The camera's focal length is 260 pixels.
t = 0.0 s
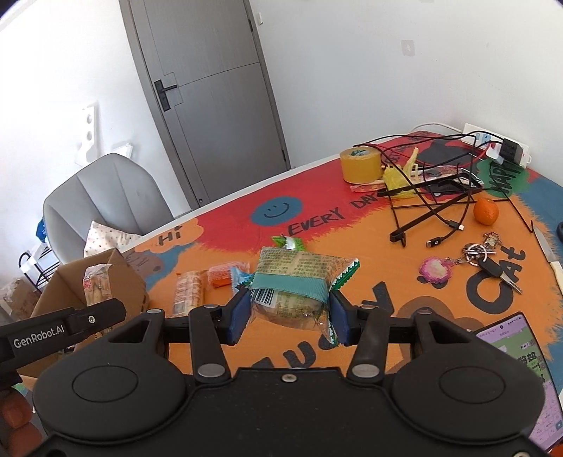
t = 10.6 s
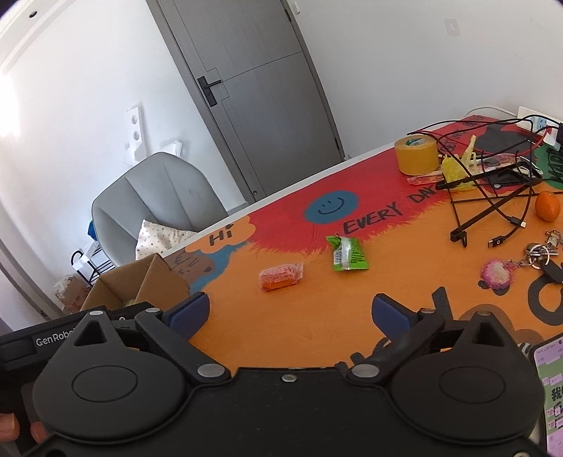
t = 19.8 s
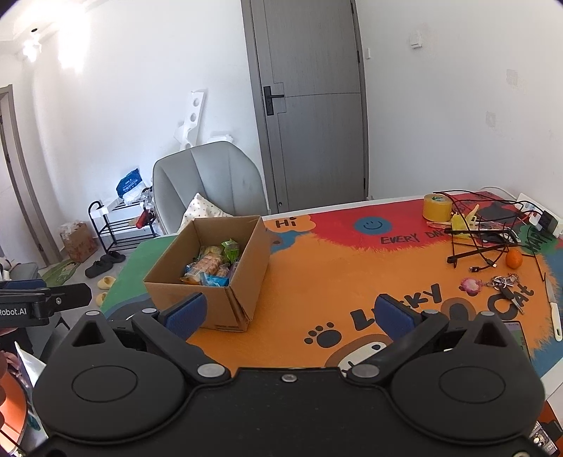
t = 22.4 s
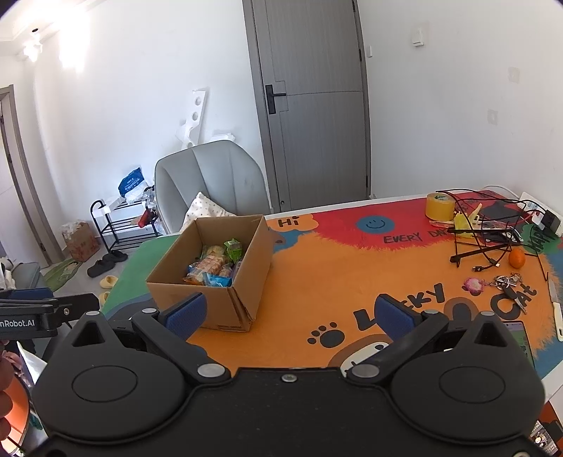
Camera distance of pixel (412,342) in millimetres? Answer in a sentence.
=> I'd estimate 66 mm.
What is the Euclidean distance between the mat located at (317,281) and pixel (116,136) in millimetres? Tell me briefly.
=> About 2214 mm, straight-line.
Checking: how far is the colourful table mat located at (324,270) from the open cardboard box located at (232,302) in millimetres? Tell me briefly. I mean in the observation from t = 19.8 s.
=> Just about 213 mm.
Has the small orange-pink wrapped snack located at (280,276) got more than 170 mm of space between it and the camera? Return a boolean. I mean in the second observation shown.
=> true
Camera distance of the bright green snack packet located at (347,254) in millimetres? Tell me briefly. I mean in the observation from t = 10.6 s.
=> Close to 312 mm.
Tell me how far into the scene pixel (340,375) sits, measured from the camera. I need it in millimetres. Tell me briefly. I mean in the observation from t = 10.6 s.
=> About 56 mm from the camera.
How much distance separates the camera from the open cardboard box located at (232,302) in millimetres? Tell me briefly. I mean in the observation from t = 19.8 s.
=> About 348 mm from the camera.
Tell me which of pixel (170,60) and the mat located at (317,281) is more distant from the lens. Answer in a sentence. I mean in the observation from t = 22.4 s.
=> Pixel (170,60) is farther.
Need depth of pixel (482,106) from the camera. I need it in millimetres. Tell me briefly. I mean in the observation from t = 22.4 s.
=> 713 mm, roughly.
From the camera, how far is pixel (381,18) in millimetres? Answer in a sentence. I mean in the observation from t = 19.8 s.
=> It's 1187 mm away.
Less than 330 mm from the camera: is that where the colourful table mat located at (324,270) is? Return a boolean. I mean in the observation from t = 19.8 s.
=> false
